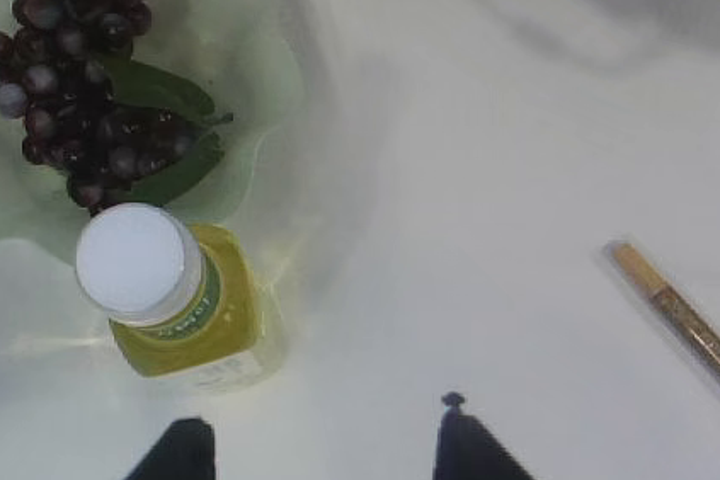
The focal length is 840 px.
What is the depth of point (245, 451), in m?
0.463
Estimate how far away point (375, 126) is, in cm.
50.4
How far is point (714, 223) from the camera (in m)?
0.477
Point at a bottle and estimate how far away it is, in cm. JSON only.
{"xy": [174, 285], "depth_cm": 27.9}
